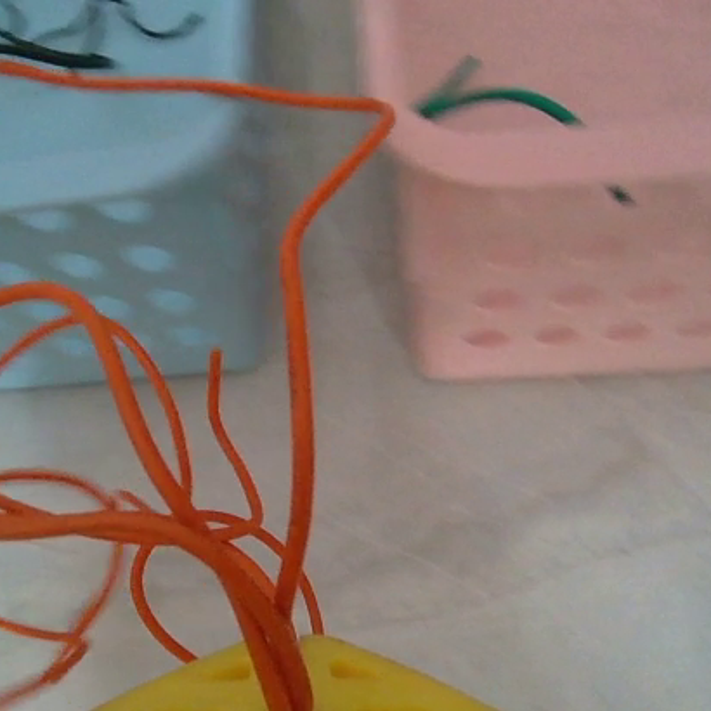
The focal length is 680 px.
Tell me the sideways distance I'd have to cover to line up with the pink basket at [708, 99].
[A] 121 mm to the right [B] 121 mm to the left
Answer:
[A] 121 mm to the right
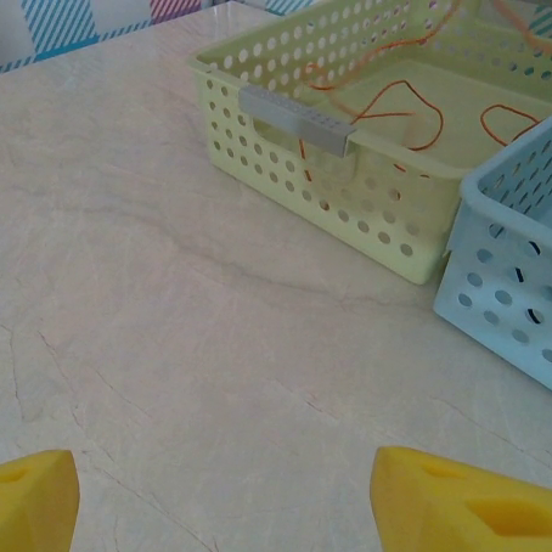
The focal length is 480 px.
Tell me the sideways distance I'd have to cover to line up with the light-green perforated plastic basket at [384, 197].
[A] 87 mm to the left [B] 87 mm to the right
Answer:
[B] 87 mm to the right
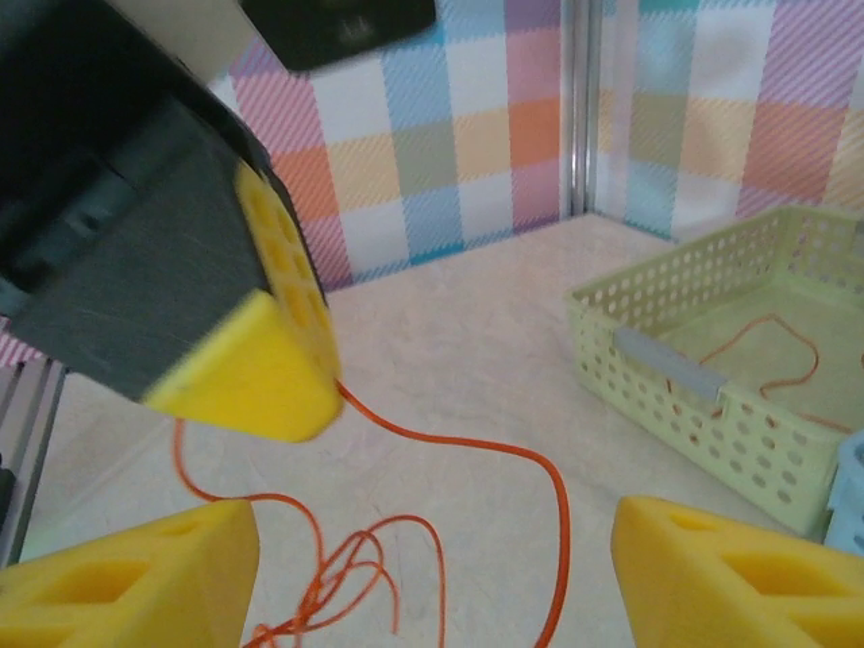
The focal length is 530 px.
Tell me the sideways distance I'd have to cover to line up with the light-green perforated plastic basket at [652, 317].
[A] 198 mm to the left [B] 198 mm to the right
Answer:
[B] 198 mm to the right
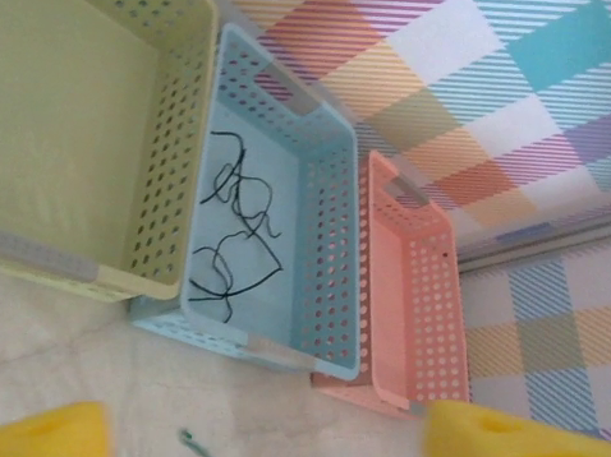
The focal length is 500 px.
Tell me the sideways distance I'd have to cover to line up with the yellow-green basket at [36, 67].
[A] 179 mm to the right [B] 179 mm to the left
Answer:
[B] 179 mm to the left
